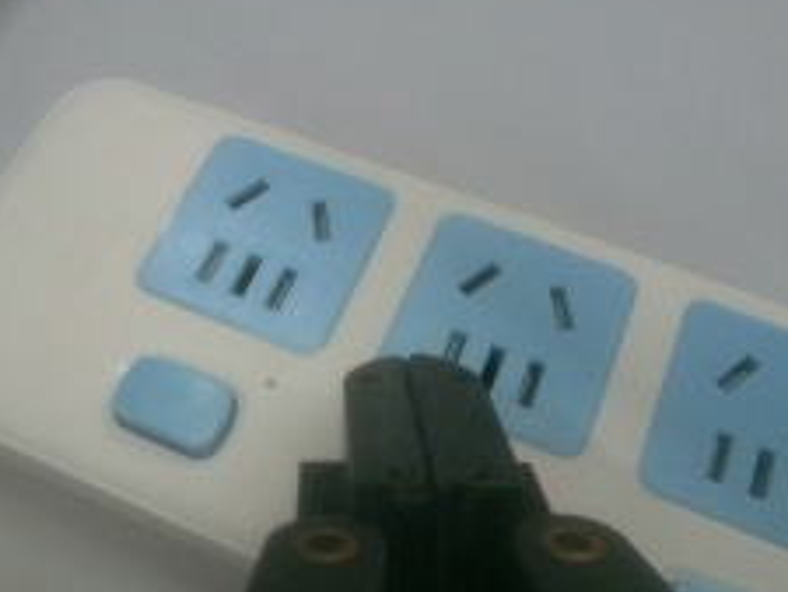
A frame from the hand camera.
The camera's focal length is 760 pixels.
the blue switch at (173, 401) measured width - 1.3 cm
